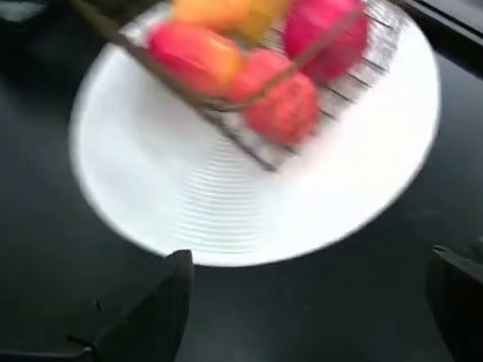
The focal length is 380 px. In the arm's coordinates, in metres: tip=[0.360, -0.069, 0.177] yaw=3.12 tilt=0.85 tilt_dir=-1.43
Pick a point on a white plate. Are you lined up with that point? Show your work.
White plate: at (182, 194)
Going straight down, the gripper lands at: (343, 344)
Offset right in the picture ≈ -0.132 m
Offset up in the picture ≈ 0.127 m
Picture right, in the arm's axes = (cos(yaw), sin(yaw)) = (cos(3.12), sin(3.12)) = (-1.000, 0.022)
Picture up, in the arm's axes = (-sin(yaw), cos(yaw)) = (-0.022, -1.000)
Move = offset right * picture right + offset up * picture up = -0.132 * (-1.000, 0.022) + 0.127 * (-0.022, -1.000) = (0.129, -0.130) m
New position = tip + move = (0.360, -0.069) + (0.129, -0.130) = (0.489, -0.199) m
Distance to move = sqrt(0.129^2 + (-0.130)^2) = 0.183 m
Lined up (within 0.02 m)? 0.183 >= 0.02, so no
